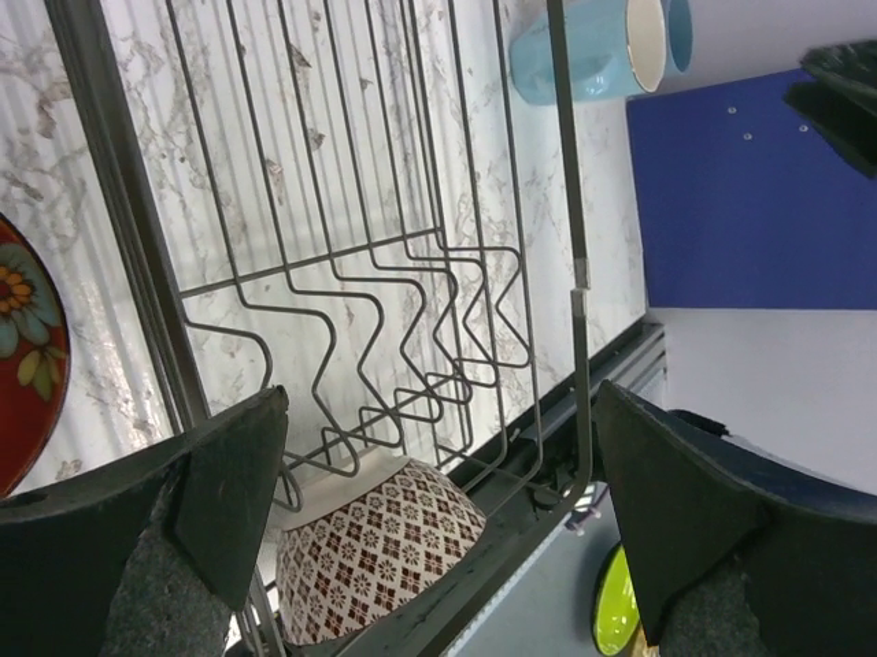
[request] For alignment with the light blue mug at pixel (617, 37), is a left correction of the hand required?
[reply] no
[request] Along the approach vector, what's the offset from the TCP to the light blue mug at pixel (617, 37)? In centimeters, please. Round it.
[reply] 33 centimeters
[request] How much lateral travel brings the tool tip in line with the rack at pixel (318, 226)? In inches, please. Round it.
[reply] left: 3 inches
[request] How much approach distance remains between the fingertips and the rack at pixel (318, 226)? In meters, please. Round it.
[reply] 0.18 meters
